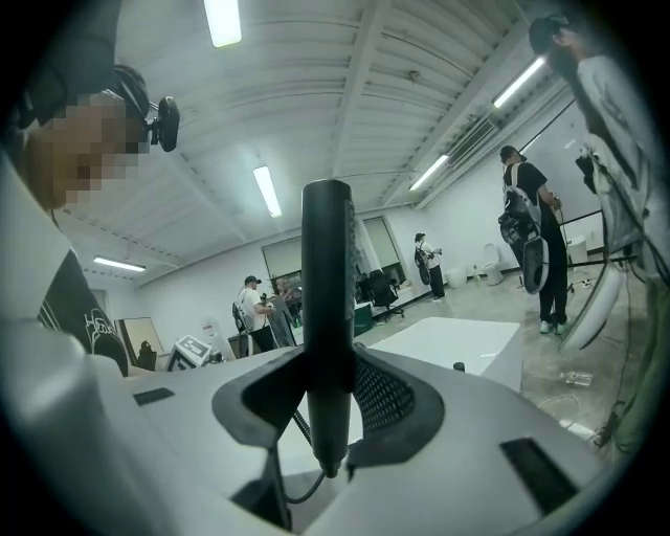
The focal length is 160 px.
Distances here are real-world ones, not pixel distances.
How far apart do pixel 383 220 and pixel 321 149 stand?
2826 millimetres

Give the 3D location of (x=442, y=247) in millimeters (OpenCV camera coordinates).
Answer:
(3167, -657, 4027)

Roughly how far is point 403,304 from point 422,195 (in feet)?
10.323

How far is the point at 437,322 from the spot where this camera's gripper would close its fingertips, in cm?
127.4

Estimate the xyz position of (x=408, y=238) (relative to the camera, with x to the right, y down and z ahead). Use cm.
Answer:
(210.1, -88.9, 408.7)

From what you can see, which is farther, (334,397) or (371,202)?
(371,202)

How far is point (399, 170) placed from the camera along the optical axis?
280.2 cm

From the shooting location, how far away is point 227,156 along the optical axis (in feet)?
4.585

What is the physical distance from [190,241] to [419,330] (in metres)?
3.983

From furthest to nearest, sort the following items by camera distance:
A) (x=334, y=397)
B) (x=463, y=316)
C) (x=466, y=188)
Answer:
1. (x=466, y=188)
2. (x=463, y=316)
3. (x=334, y=397)

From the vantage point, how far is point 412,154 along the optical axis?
2381mm

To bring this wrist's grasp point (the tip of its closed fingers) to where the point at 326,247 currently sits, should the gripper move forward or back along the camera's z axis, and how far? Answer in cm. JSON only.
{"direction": "back", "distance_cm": 2.9}

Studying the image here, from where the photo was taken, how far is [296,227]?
375.4 centimetres

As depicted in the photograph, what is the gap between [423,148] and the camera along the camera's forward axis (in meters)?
2.123

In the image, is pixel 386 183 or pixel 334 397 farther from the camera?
pixel 386 183

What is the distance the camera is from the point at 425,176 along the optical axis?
2599 mm

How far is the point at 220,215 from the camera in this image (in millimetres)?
2075

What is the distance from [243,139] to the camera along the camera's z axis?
129.0 centimetres

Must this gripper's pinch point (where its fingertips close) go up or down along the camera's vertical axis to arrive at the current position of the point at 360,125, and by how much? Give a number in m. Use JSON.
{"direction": "up", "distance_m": 1.909}

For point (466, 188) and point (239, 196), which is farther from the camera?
point (466, 188)

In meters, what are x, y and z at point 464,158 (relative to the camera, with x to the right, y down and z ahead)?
(2.609, -2.220, 2.203)

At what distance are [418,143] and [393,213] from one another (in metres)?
2.140

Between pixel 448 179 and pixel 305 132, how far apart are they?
3.273 m

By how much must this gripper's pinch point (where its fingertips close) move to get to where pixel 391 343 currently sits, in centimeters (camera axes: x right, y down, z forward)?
(42.6, 47.8, 93.6)

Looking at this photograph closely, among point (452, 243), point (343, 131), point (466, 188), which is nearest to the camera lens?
point (343, 131)

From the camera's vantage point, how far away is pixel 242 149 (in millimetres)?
1398

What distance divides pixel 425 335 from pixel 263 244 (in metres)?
3.596
